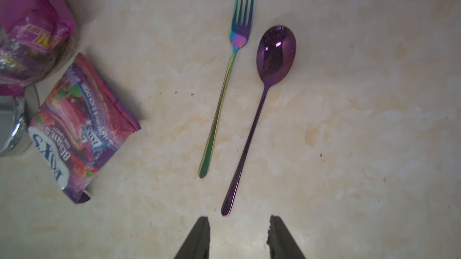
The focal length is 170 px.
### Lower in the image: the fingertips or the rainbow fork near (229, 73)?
The fingertips.

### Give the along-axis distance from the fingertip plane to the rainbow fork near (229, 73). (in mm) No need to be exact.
143mm.

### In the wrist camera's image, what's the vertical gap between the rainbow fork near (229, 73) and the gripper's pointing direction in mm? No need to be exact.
Up by 39mm.

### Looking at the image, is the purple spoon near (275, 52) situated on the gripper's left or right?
Right.

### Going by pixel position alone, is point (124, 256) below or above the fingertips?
Below.

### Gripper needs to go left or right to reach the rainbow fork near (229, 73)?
Left.

